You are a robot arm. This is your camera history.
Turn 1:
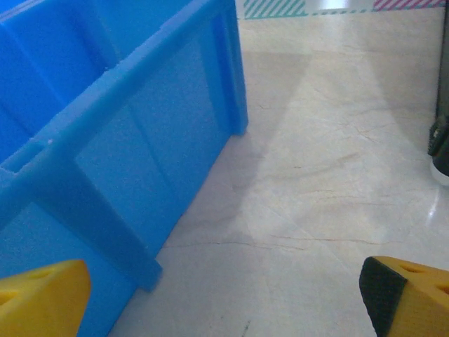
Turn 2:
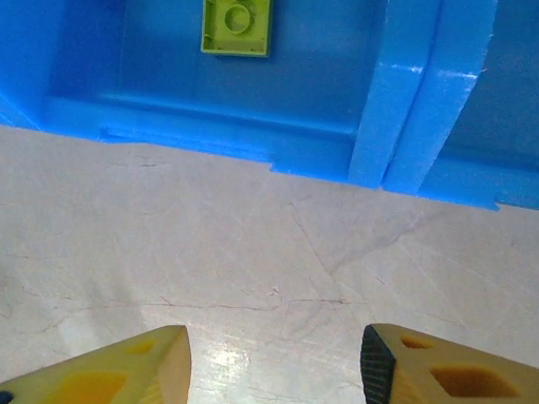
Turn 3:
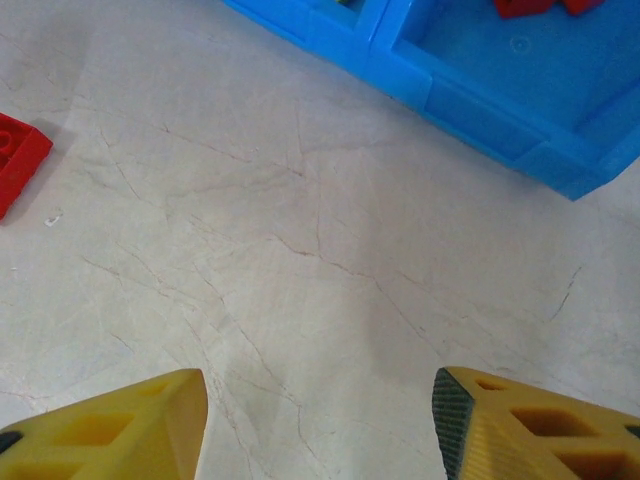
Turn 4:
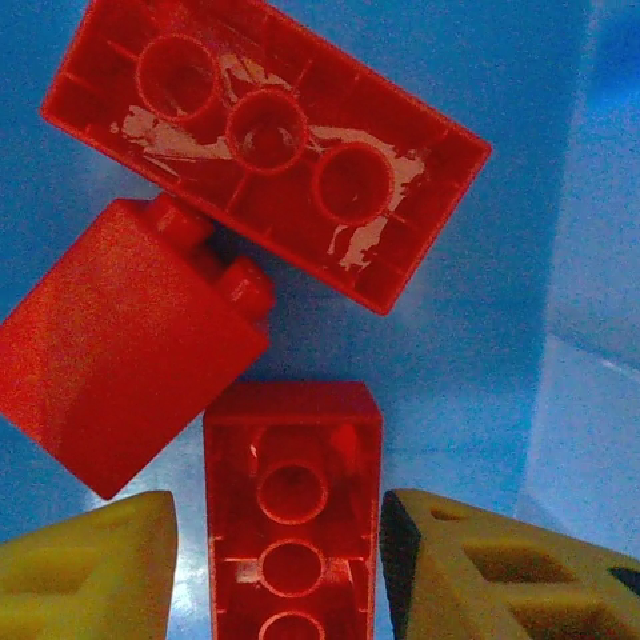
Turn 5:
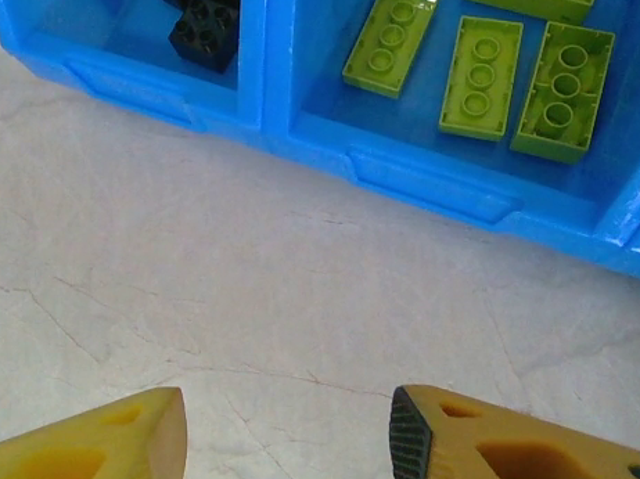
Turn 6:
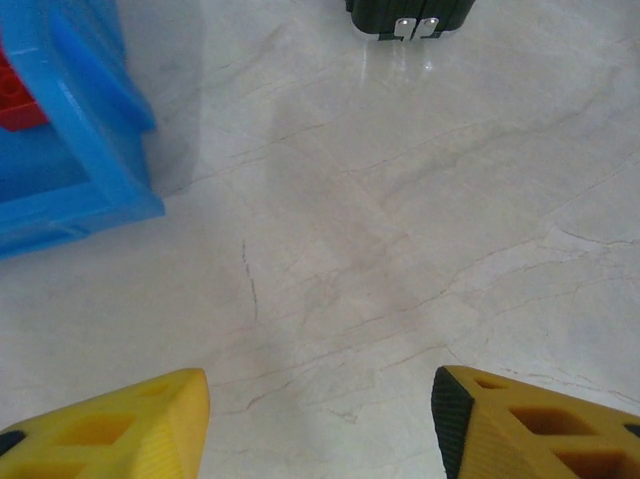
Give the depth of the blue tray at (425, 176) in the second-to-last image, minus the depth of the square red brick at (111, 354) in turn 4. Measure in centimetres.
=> 14.7 centimeters
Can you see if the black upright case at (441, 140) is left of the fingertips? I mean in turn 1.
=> no
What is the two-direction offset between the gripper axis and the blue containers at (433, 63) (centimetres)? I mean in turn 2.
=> right: 3.4 centimeters; up: 5.8 centimeters
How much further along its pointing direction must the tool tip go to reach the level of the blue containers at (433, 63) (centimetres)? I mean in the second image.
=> 2.6 centimeters
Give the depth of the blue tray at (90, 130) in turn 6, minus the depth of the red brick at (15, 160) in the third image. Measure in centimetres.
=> -9.2 centimeters
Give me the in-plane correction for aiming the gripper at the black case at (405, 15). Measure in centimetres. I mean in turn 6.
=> right: 4.6 centimeters; up: 8.9 centimeters
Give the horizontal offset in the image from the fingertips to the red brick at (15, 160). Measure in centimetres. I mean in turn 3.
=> left: 18.3 centimeters
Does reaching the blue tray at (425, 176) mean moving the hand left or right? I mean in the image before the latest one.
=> right
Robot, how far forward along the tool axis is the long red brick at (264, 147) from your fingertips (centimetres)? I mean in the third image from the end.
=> 2.2 centimeters
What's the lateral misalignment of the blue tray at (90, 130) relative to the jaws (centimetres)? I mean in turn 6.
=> left: 8.4 centimeters
